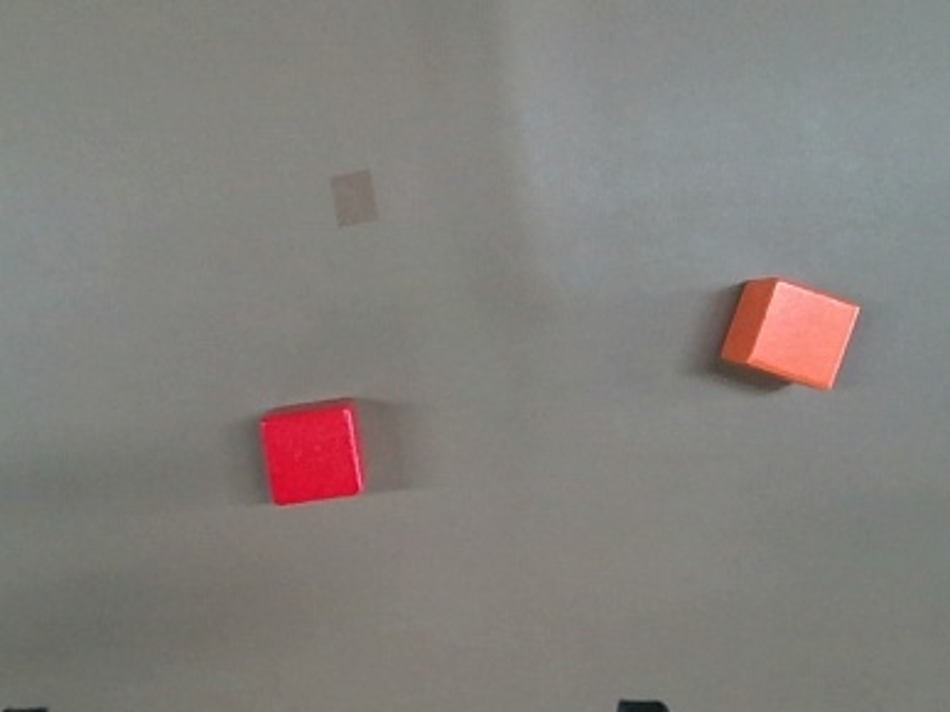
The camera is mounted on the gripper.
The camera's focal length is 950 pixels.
Query: the red block at <312, 438>, width
(Unit: m) Leave out the unit.
Result: 0.051
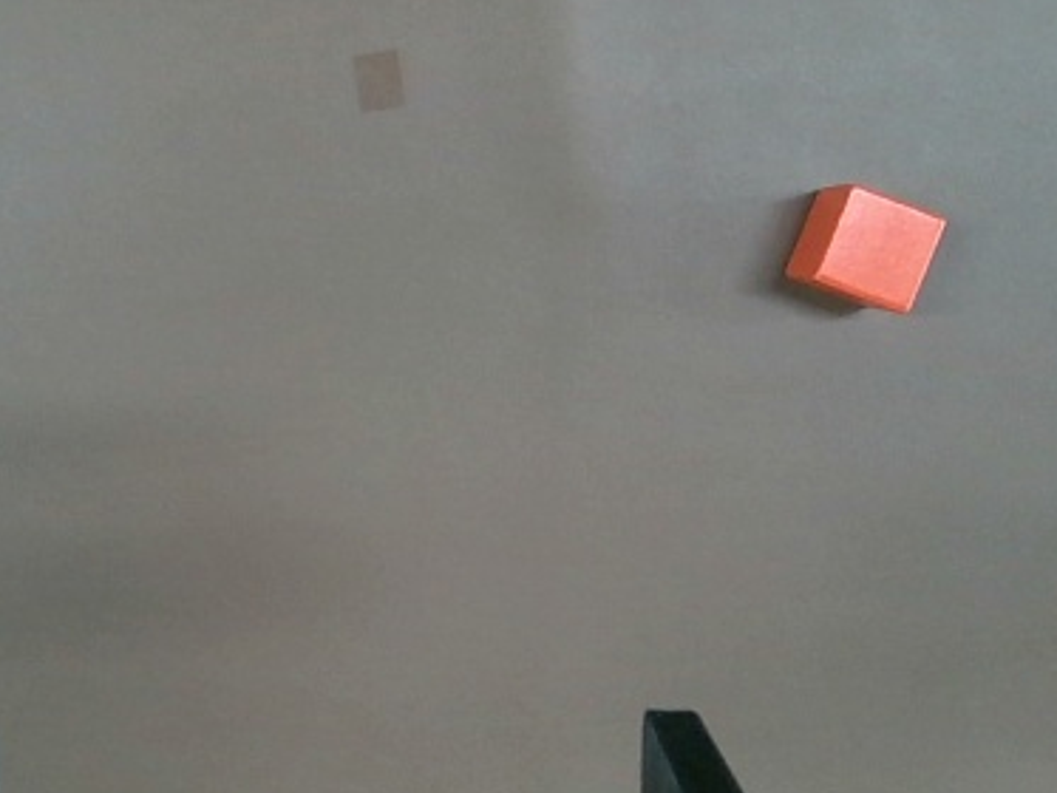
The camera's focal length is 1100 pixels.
Query: the block at <868, 244>, width
(Unit: m) Leave out the unit.
Result: 0.061
